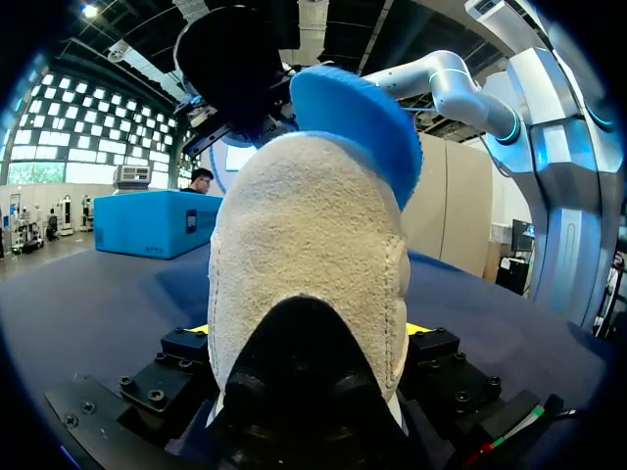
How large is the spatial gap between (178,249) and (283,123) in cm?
37.9

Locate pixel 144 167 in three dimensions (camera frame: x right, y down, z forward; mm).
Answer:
(-2475, -1062, 2189)

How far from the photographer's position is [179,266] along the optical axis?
1.039 ft

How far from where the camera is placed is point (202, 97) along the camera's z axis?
0.108 meters

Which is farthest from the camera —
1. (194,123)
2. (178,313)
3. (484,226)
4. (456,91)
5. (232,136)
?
(484,226)

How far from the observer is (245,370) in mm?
44

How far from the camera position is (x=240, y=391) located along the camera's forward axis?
1.58 inches

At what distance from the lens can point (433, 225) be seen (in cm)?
212.2

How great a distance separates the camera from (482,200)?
6.638ft

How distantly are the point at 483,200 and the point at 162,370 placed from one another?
10.213ft

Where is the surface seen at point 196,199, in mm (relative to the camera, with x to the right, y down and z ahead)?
(-291, -102, 460)

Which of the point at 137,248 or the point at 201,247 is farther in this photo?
the point at 201,247

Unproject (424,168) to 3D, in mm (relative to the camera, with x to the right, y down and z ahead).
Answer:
(1300, -814, 2035)

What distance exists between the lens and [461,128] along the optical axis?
3.824m

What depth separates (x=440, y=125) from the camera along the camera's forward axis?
4.242m

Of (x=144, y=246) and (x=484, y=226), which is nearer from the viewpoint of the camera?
(x=144, y=246)

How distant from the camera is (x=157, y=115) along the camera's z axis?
4261 millimetres

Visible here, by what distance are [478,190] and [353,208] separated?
9.816 feet

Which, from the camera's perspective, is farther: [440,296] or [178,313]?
[440,296]

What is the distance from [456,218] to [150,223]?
275.8cm

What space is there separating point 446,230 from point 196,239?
2.530 metres

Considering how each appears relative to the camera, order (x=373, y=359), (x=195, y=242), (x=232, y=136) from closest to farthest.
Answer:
(x=373, y=359), (x=232, y=136), (x=195, y=242)

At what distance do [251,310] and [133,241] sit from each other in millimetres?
470
